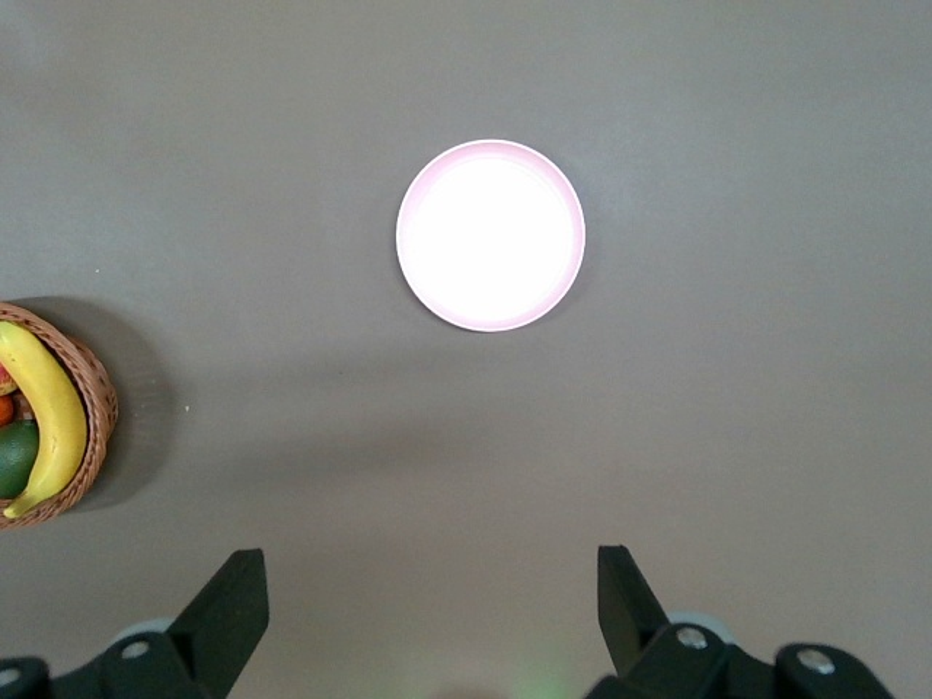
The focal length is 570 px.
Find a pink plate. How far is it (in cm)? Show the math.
Position in the image: (492, 233)
Edge pixels: (423, 168), (558, 303)
Size in pixels = √((558 − 423)² + (303 − 168)²) = 191 px
Real size ≈ 19.7 cm
Distance = focal length × real size / size in pixels = 570 × 19.7 / 191 = 58.8 cm
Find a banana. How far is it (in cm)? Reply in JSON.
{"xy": [45, 415], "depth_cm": 57.0}
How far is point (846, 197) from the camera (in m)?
0.597
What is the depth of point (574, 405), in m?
0.636
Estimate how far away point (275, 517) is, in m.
0.662
